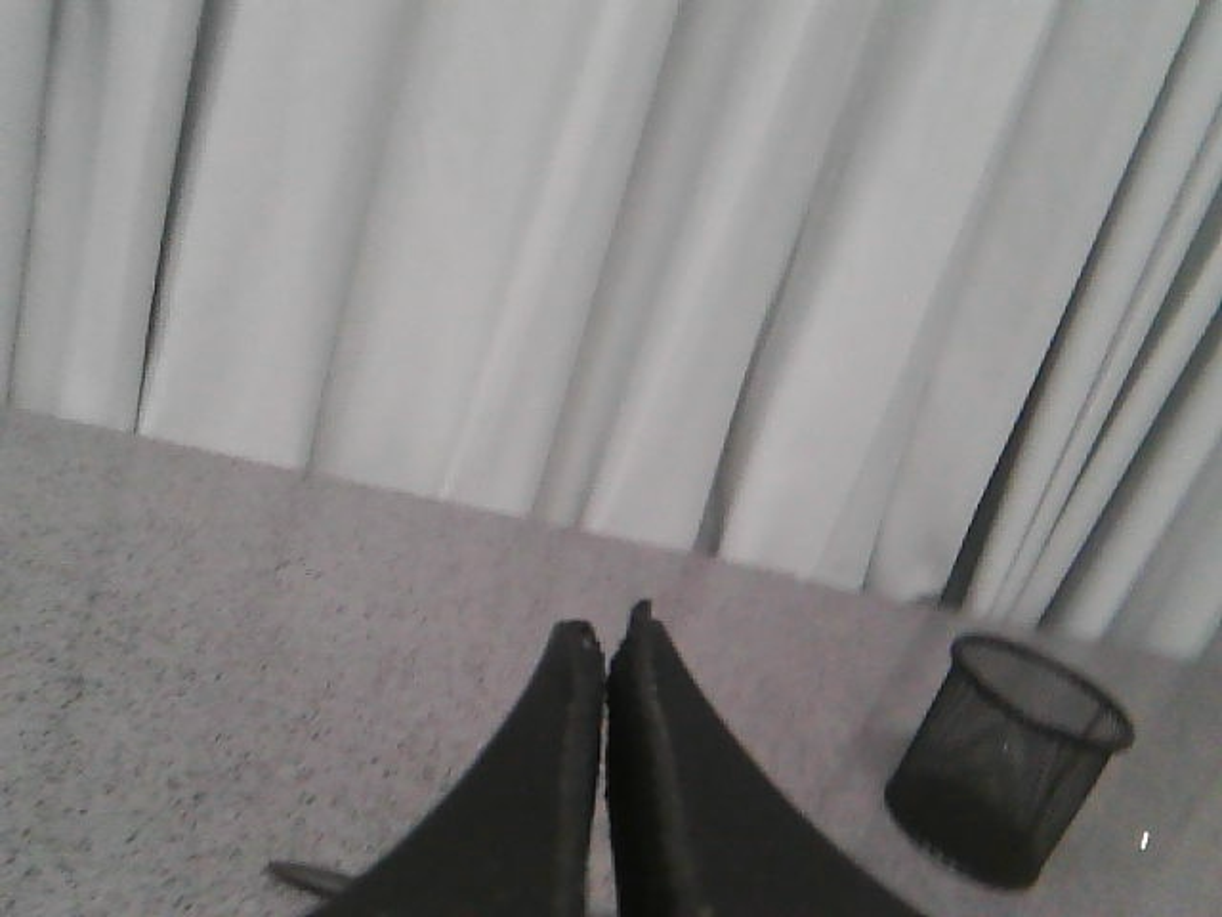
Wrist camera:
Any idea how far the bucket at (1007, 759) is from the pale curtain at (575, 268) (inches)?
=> 14.3 in
